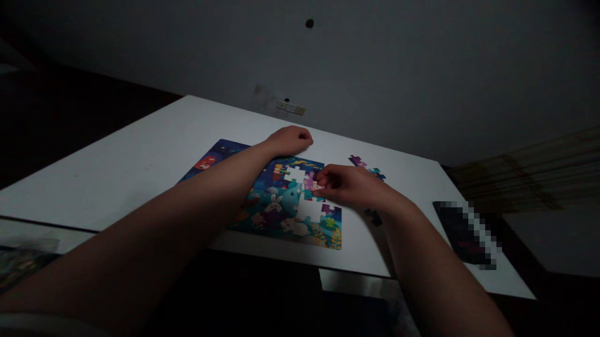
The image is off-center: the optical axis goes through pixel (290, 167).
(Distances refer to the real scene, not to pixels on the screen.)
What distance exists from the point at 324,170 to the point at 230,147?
22.0 centimetres

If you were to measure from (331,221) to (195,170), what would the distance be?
0.29 m

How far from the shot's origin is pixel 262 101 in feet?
3.95

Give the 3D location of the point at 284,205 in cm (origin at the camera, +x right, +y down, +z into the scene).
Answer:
(-1.2, 9.6, 27.2)

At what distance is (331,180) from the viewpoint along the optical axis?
310mm

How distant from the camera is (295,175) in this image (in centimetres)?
32.5

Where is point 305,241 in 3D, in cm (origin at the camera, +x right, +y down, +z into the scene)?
(2.4, 16.4, 23.8)

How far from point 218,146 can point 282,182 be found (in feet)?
0.59

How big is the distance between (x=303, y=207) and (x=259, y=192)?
0.310 feet

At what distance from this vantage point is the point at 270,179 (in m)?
0.30

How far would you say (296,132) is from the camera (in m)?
0.32

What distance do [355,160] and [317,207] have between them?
220mm

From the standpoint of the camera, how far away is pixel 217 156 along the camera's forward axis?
308 millimetres

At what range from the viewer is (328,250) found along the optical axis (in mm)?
240

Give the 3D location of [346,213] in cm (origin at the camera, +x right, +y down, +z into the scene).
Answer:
(11.4, 12.6, 29.4)

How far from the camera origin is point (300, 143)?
327mm

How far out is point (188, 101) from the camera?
405 mm

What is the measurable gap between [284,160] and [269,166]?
0.145 feet
